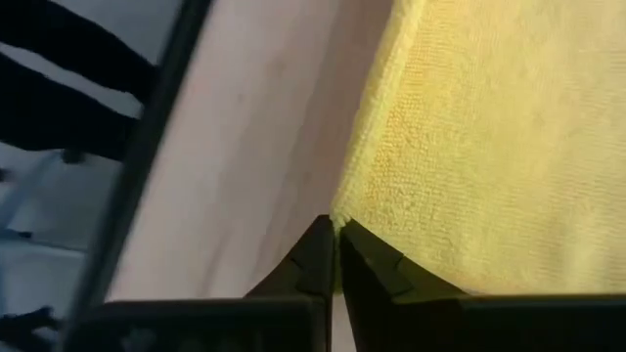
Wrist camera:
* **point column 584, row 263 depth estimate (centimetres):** 11.4
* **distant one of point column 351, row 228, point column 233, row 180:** point column 233, row 180
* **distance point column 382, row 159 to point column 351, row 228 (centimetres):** 4.0
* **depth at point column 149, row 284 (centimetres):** 15.7
